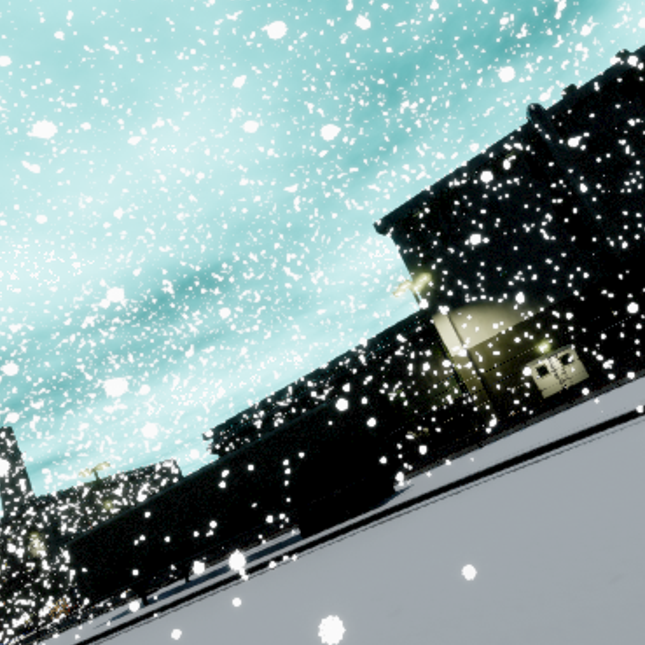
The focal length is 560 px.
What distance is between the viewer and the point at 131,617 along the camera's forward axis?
2059 cm

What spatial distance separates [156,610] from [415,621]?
54.4ft

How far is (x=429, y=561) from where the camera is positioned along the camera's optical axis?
28.0ft

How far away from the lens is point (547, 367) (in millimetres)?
33929

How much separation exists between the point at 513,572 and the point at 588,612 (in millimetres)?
1879

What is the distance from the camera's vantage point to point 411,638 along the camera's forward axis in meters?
5.68

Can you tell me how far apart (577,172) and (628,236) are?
4913 mm

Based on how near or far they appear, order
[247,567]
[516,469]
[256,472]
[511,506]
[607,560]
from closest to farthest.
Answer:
[607,560] → [511,506] → [516,469] → [247,567] → [256,472]

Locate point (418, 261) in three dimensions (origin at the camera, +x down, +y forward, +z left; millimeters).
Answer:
(-4241, 37731, -6732)

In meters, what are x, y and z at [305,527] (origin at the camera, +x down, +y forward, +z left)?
(6.75, 19.00, 0.48)

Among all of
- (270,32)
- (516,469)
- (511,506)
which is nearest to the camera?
(270,32)

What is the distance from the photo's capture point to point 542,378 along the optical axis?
34.1 meters

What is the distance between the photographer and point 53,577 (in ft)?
247

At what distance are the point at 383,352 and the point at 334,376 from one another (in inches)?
213

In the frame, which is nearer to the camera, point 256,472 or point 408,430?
point 256,472

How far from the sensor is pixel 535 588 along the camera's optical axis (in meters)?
5.32

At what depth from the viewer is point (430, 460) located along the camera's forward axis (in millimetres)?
25136

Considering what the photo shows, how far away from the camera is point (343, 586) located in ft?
32.6

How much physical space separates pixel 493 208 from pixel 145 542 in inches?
1079

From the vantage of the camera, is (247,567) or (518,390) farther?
(518,390)

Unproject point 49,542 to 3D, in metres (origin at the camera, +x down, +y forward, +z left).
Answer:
(28.21, 76.68, 34.68)

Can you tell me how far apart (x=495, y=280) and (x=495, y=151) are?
326 inches

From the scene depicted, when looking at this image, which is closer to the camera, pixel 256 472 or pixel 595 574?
pixel 595 574
